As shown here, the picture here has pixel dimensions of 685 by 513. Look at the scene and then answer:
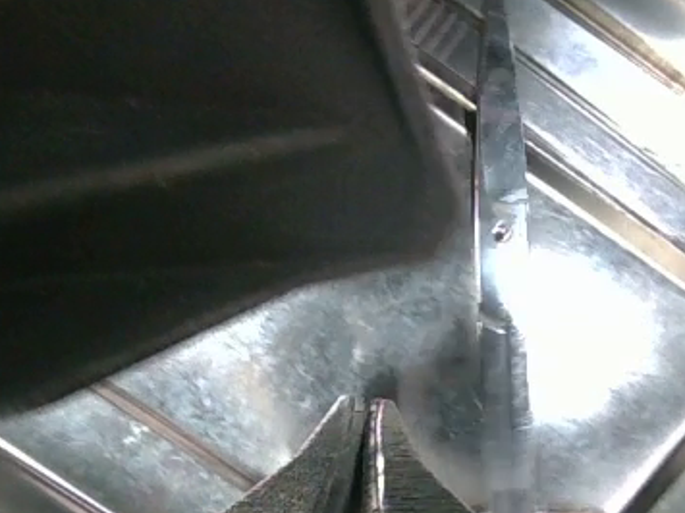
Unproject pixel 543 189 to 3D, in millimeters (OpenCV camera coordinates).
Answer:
(40, -13, 148)

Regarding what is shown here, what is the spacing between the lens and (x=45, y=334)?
0.075 m

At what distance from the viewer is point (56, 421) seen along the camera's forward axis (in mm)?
166

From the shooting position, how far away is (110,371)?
0.077m

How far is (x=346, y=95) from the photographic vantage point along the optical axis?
0.083 meters

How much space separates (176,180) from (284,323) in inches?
3.47

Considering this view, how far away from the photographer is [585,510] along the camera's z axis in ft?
0.505

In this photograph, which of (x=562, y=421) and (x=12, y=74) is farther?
(x=562, y=421)

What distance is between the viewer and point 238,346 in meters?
0.158

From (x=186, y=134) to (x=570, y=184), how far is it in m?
0.096

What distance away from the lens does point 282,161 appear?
0.274 feet

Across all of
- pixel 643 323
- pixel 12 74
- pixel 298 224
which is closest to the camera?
pixel 12 74

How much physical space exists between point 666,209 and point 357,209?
3.12 inches

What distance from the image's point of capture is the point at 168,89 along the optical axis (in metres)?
0.072

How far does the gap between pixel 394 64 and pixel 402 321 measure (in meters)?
0.079

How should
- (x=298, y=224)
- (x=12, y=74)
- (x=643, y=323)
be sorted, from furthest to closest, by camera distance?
(x=643, y=323) > (x=298, y=224) > (x=12, y=74)

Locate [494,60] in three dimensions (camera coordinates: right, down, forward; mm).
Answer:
(30, -38, 146)

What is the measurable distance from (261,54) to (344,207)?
25mm

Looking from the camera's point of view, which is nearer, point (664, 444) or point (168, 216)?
point (168, 216)

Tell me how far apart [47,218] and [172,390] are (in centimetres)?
9.3

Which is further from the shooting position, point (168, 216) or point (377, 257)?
point (377, 257)

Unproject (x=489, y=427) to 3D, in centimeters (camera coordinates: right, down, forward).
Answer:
(3.1, 3.6, 15.5)

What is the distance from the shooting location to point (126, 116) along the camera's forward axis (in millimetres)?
70
